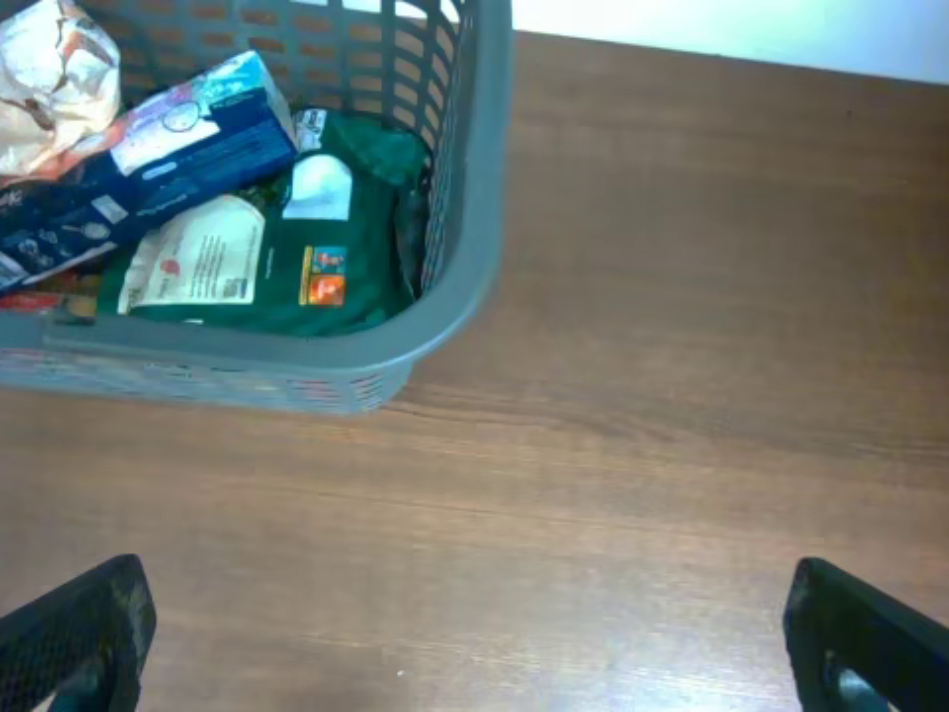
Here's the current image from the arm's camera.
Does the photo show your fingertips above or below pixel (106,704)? above
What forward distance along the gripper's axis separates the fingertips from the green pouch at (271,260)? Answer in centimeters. 34.5 cm
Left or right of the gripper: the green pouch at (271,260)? left
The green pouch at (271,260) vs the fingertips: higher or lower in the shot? higher
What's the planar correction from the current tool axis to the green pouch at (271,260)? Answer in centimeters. left 13.6 cm, down 4.9 cm
